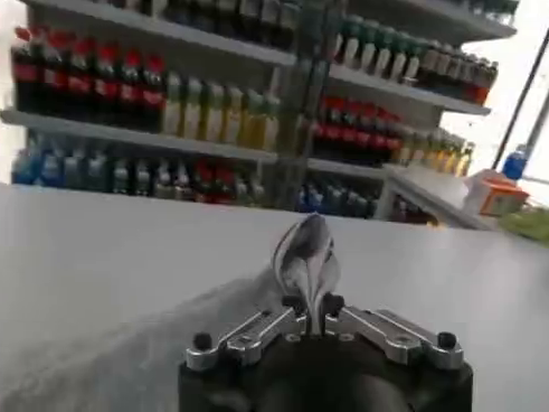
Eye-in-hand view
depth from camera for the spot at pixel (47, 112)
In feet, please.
~4 ft
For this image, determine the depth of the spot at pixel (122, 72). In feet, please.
~4 ft
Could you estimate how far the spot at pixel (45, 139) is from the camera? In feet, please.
~5 ft
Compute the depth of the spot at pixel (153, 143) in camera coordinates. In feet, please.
~4 ft
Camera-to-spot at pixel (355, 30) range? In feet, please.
~5 ft
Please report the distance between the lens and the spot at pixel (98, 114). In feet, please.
~4 ft
